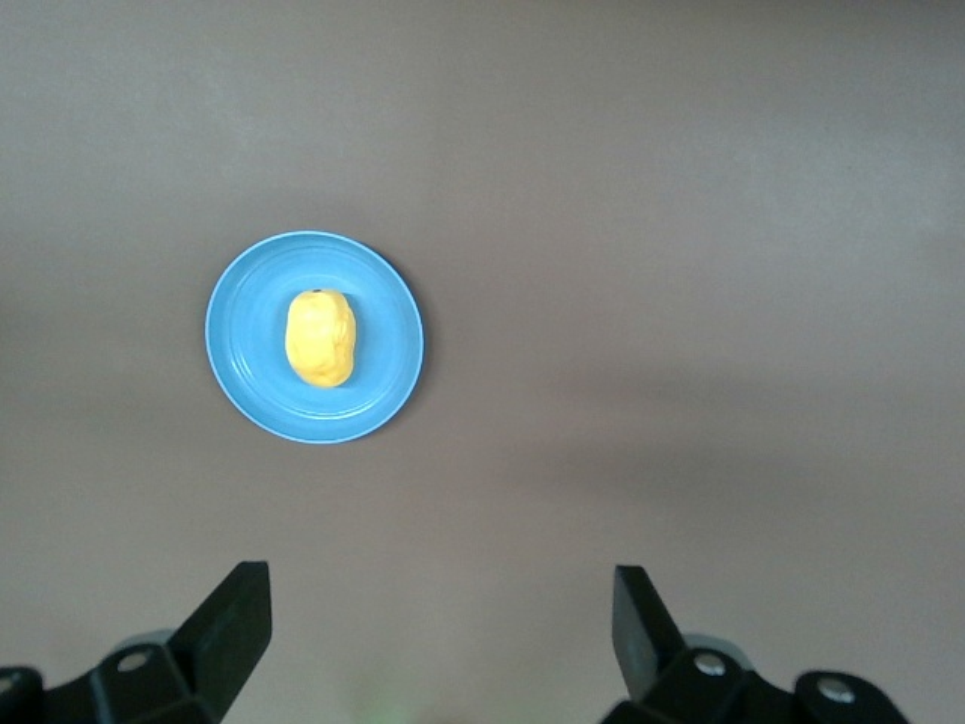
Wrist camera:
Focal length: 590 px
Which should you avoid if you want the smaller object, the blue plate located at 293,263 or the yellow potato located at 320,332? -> The blue plate.
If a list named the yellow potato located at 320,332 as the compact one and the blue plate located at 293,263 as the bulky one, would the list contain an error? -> No.
